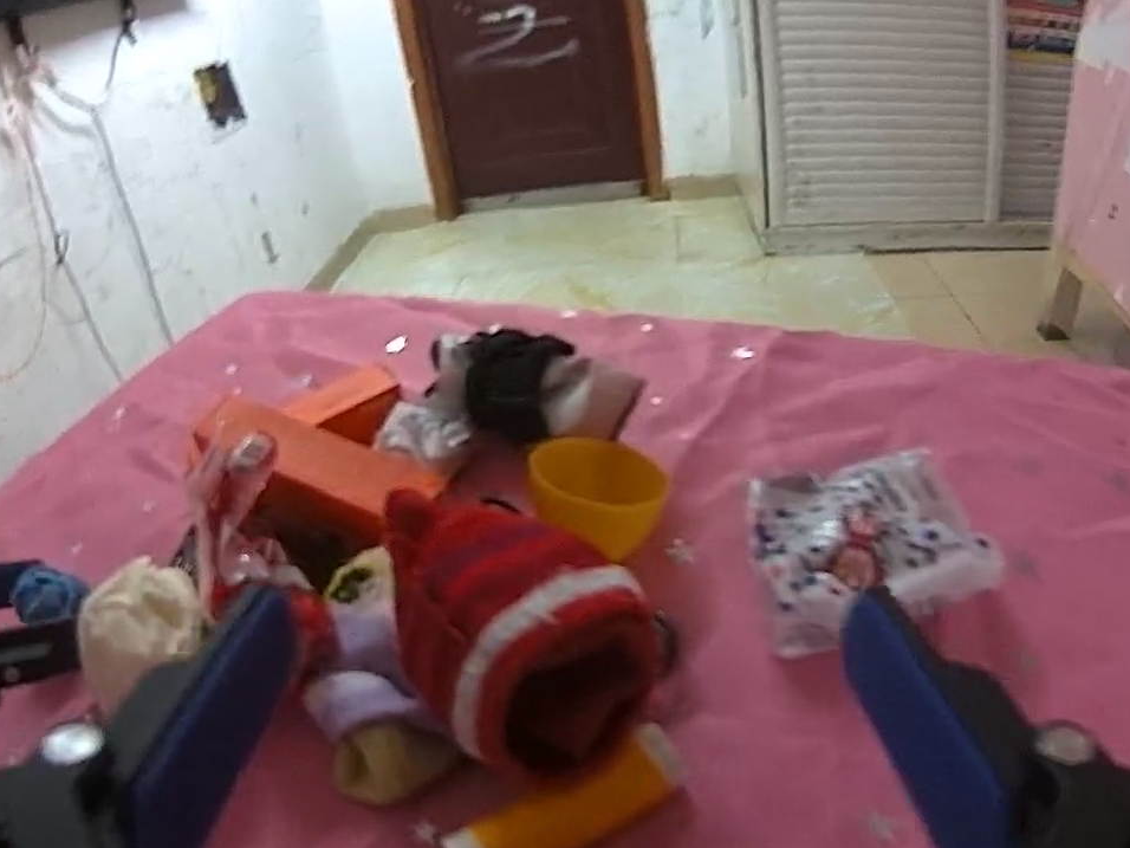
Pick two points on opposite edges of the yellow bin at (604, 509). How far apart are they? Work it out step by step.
Physical size ≈ 4.4 cm
Edges: (533, 450), (654, 524)
Size in the image = √((654 − 533)² + (524 − 450)²) = 142 px
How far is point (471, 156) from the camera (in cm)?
273.5
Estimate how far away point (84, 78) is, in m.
1.22
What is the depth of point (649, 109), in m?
2.52
